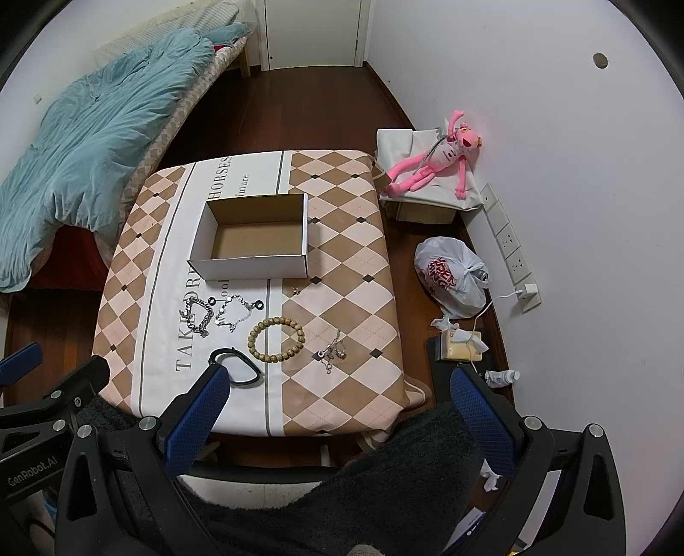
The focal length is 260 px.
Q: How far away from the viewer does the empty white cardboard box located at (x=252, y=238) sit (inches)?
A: Depth: 17.5 inches.
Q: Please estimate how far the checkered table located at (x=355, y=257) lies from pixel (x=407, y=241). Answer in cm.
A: My estimate is 61.6 centimeters.
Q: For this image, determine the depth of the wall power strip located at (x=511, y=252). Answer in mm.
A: Depth: 698 millimeters.
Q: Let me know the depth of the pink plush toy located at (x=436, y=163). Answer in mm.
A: The camera is 856 millimeters from the pink plush toy located at (x=436, y=163).
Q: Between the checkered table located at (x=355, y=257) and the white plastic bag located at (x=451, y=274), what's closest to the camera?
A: The checkered table is closer.
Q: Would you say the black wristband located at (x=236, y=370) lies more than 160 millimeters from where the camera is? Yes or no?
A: Yes.
